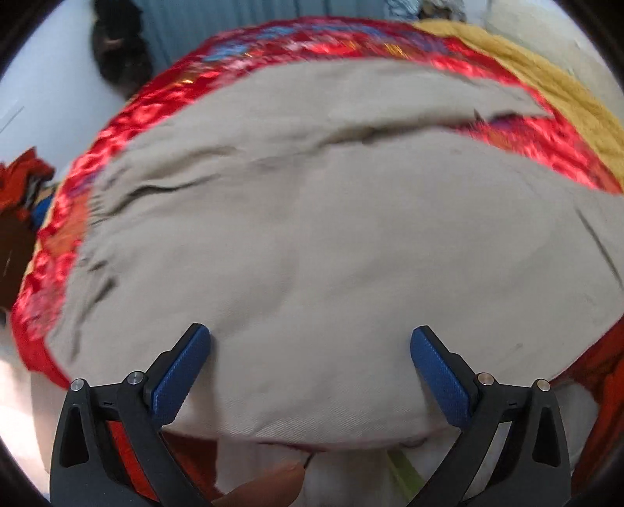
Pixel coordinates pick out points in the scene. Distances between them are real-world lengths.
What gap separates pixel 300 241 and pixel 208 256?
0.185 ft

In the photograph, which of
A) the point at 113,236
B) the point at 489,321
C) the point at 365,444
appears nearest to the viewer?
the point at 365,444

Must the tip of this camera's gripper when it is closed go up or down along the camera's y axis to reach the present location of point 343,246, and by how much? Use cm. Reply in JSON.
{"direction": "up", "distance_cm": 4.3}

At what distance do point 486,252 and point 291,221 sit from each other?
0.135 metres

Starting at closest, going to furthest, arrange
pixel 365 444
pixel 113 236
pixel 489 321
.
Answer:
pixel 365 444 < pixel 489 321 < pixel 113 236

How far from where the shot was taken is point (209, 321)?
0.385 feet

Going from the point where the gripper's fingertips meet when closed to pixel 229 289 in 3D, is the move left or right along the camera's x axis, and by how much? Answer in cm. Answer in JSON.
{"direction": "left", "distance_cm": 4.4}

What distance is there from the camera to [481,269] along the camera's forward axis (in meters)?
0.127

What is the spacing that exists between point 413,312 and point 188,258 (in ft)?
0.446

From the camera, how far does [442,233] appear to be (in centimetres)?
14.0

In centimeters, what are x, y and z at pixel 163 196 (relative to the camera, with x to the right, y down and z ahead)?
(-12.2, -5.3, 16.9)

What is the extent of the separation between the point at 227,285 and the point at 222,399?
2.43 inches

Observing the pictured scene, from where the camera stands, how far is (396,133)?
0.184m

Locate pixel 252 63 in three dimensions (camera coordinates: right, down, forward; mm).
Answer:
(-111, -379, 340)

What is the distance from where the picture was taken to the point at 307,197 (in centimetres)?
15.7

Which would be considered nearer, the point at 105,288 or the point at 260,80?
the point at 105,288

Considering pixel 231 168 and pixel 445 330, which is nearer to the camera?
pixel 445 330

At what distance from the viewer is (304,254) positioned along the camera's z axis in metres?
0.136

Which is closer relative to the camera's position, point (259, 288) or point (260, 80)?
point (259, 288)

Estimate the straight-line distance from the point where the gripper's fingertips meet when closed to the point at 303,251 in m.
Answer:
0.040

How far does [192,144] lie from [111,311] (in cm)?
16.1

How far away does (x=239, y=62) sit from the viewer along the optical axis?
14.06 inches

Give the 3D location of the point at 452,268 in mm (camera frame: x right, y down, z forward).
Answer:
(87, 5, 129)

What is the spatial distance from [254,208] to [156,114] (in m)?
0.347

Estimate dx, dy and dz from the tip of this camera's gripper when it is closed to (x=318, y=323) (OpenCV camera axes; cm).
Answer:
(0.4, -0.3, -1.3)

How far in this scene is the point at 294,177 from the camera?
16.7 centimetres

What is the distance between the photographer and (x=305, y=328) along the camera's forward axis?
116 millimetres
